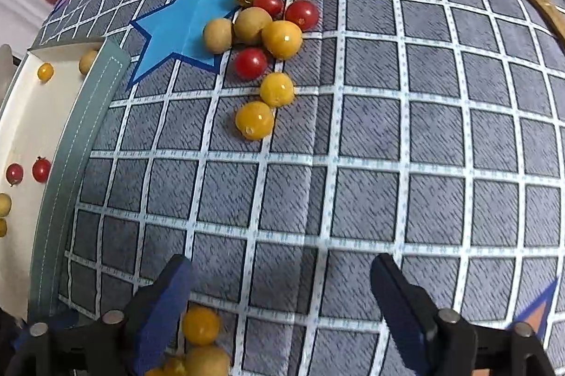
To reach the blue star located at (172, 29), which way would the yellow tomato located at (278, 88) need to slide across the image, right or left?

left

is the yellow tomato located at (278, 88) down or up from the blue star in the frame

down

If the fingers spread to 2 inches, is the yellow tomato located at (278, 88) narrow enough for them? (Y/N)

Y.

